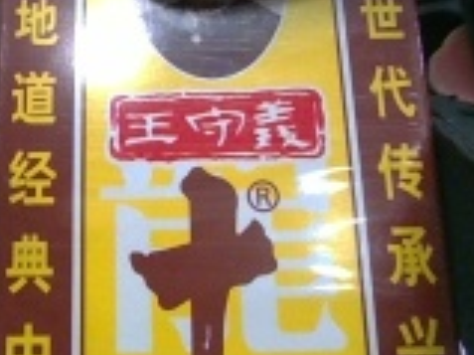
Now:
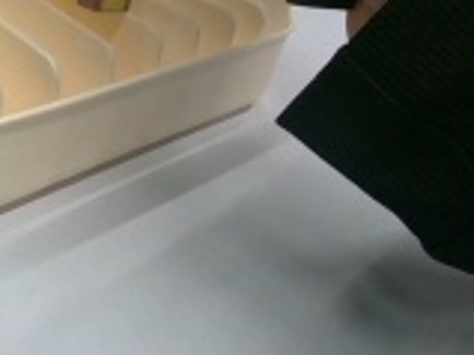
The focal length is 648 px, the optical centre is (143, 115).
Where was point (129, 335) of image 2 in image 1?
out of view
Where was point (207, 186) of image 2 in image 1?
out of view
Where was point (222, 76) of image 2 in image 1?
out of view
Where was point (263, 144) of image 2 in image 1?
out of view
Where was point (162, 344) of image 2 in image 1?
out of view
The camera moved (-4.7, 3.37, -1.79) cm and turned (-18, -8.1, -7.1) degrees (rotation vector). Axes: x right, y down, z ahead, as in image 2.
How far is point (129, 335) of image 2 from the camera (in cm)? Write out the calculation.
Same point in image 1: out of view, so can't triangulate
Depth by eye ≈ 21.7 cm
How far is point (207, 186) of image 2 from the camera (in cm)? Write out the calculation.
Same point in image 1: out of view, so can't triangulate
Depth by eye ≈ 29.4 cm
